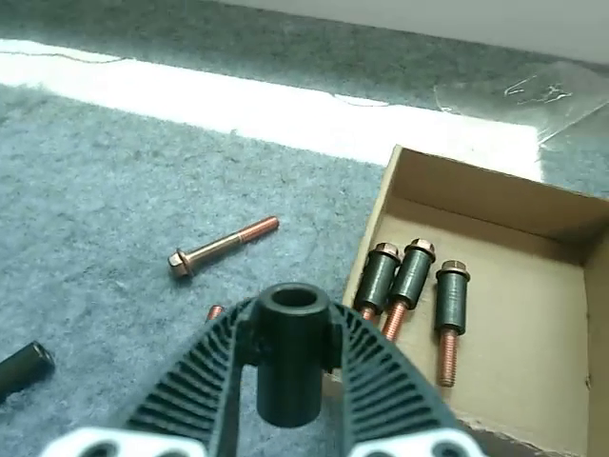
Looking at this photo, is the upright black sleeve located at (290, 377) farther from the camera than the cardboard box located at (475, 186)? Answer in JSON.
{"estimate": false}
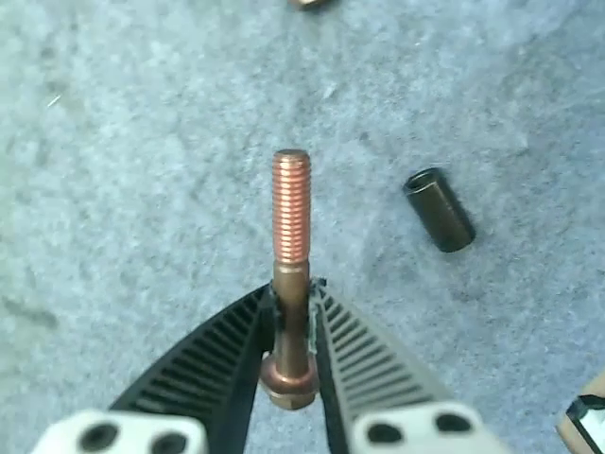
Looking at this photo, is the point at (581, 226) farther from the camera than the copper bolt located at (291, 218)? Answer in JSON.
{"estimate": true}
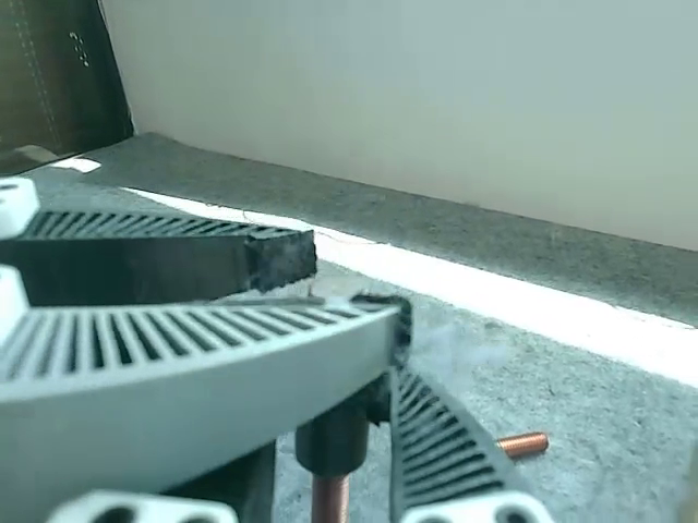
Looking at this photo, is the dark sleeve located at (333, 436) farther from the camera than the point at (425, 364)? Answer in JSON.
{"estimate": false}
